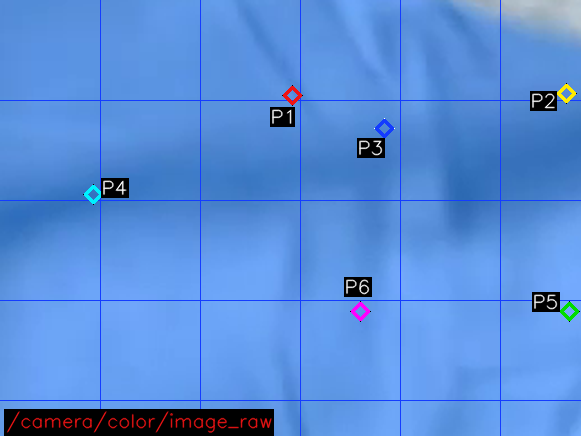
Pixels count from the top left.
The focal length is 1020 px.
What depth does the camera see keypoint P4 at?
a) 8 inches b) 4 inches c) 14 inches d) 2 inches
a
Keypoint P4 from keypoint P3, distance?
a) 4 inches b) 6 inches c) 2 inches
c
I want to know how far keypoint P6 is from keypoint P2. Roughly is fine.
2 inches.
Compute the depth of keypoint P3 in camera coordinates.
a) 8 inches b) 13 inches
a
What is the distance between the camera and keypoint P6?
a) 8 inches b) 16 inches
a
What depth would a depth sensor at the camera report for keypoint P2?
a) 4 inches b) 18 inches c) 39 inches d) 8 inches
d
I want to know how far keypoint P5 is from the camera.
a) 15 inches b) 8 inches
b
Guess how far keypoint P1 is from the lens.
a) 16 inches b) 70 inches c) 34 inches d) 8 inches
d
